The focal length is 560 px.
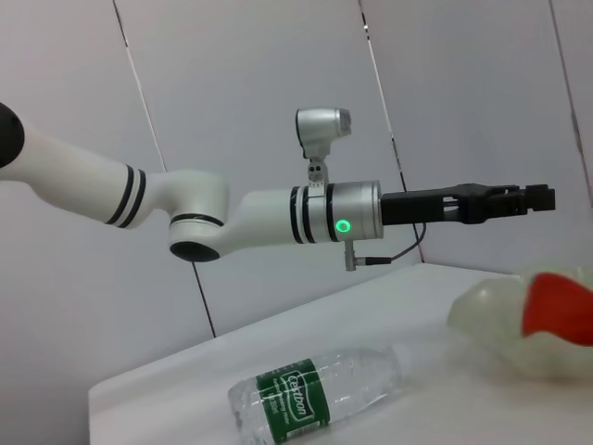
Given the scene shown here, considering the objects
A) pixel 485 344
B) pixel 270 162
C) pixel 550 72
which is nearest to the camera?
pixel 485 344

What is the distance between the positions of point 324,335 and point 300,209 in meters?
0.304

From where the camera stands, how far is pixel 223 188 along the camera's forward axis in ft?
1.941

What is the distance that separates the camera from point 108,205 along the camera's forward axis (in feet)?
1.779

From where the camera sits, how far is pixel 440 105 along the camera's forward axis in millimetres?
855

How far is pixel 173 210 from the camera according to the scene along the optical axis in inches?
22.67

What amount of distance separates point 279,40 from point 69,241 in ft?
1.510

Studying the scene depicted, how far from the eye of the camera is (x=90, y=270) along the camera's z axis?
0.838 m

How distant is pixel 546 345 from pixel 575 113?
304mm

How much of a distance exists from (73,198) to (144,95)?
377mm

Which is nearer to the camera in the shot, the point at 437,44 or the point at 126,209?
the point at 126,209

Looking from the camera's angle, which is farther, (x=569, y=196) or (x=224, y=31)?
(x=224, y=31)

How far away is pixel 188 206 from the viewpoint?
1.847 ft

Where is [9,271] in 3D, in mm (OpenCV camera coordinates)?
(-414, 67, 800)

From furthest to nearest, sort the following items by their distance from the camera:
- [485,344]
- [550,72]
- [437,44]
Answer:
[437,44] > [550,72] > [485,344]

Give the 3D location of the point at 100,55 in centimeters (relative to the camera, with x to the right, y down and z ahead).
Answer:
(-29.9, -24.9, 83.7)

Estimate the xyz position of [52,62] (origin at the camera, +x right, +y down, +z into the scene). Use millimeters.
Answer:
(-360, -232, 815)

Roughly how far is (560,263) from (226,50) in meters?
0.586

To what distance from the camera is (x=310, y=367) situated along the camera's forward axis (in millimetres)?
508

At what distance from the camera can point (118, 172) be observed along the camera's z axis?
54.9cm

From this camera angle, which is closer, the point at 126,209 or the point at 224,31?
the point at 126,209

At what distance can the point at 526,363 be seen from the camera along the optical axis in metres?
0.485

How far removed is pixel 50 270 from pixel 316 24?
576 mm
